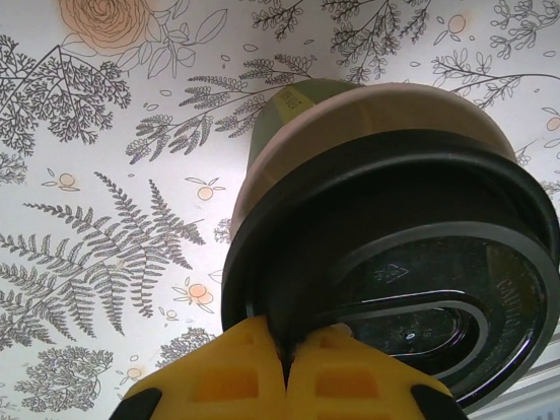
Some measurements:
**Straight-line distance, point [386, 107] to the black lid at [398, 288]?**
Close to 4.5 cm.

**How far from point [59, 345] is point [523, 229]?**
27.5 cm

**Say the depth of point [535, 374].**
Looks like 33.0 cm.

